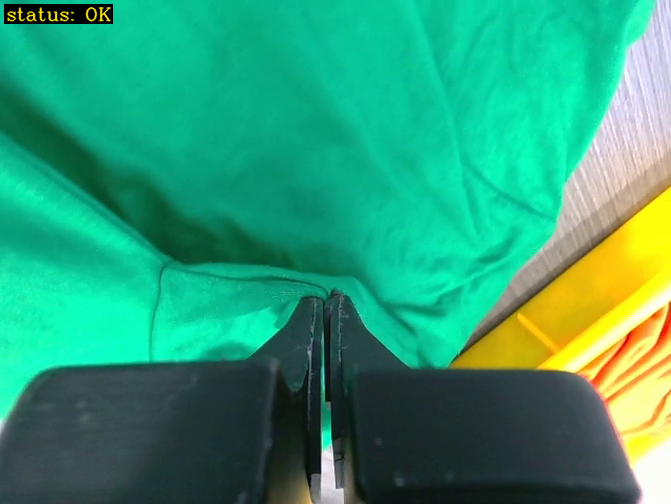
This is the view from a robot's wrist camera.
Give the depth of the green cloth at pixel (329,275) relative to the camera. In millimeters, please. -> 222 millimetres.
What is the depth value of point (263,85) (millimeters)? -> 166 millimetres.
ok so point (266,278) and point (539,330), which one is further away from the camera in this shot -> Point (539,330).
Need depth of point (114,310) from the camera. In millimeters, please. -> 172 millimetres.
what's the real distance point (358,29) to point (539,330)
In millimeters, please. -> 222 millimetres.
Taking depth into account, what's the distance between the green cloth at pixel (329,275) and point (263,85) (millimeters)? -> 101 millimetres.
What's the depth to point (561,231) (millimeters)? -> 276 millimetres.
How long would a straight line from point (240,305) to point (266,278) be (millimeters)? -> 17 millimetres.
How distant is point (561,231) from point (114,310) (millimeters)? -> 270 millimetres.
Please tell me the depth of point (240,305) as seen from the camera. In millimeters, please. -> 182 millimetres.
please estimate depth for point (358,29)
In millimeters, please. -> 164 millimetres.
